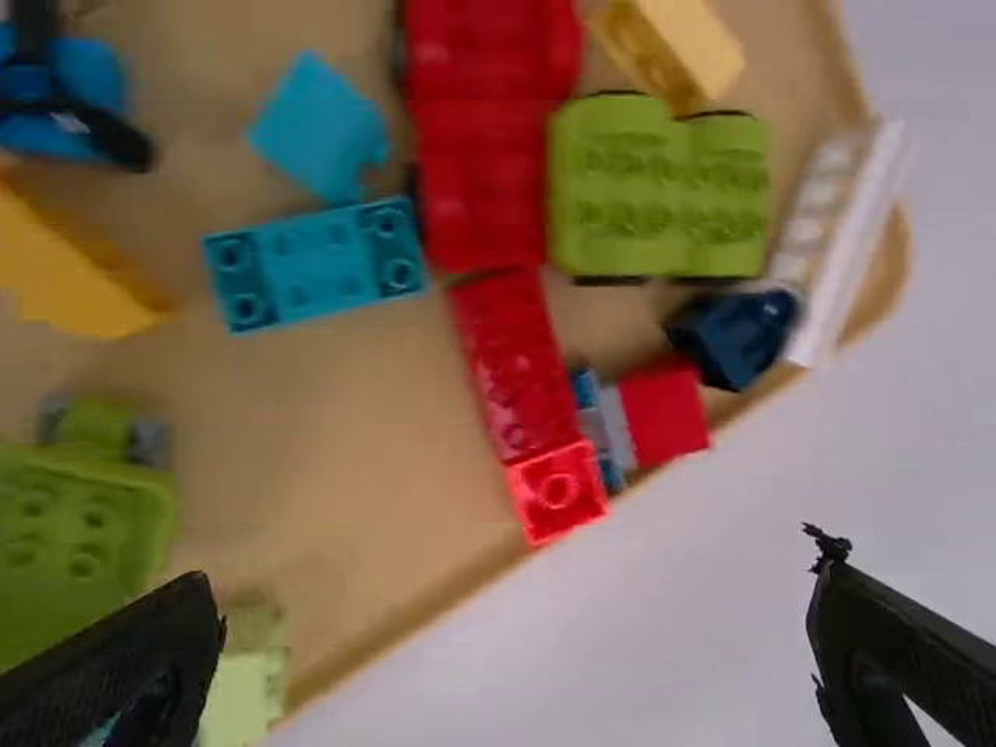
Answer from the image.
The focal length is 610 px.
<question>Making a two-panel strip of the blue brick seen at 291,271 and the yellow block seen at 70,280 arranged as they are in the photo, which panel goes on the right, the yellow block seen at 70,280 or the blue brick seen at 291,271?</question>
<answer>The blue brick.</answer>
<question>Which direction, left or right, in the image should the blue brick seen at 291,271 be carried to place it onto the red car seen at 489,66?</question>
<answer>Right.</answer>
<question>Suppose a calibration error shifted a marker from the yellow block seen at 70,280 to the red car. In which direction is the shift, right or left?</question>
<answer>Right.</answer>
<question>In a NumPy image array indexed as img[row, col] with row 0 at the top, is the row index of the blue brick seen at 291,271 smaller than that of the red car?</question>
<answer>No.</answer>
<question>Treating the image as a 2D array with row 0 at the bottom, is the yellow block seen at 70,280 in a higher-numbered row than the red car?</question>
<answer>No.</answer>
